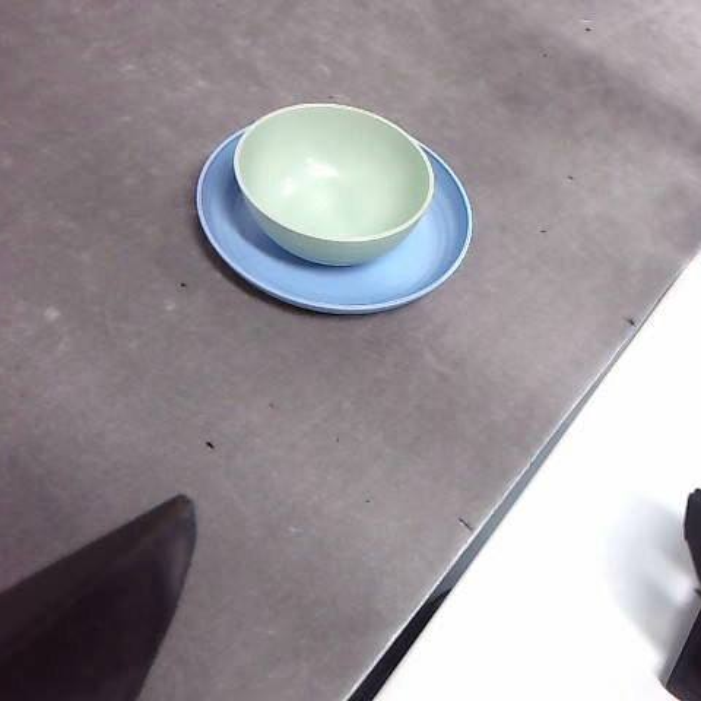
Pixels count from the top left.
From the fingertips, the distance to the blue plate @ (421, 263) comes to 38 cm.
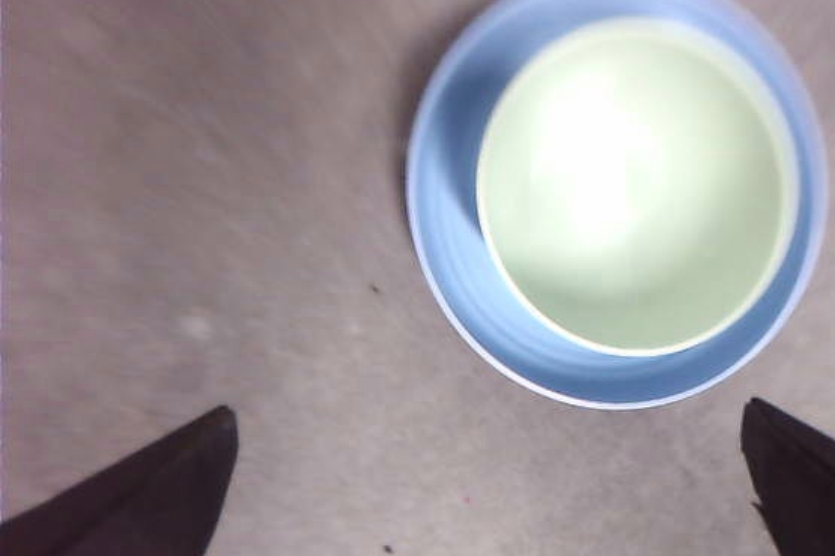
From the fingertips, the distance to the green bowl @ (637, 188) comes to 24 cm.
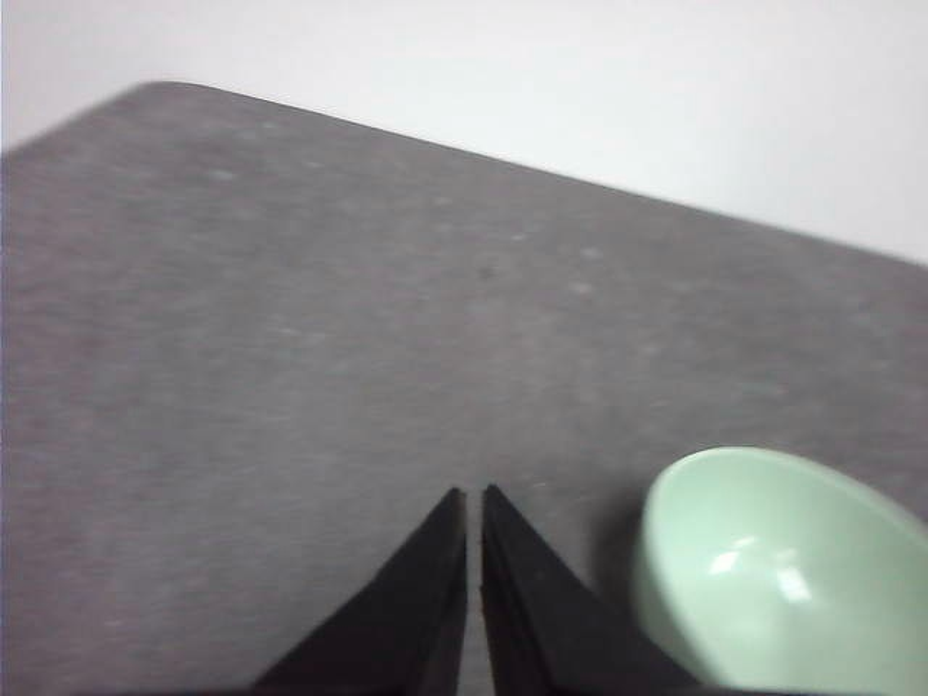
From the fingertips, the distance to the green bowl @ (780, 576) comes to 23 cm.
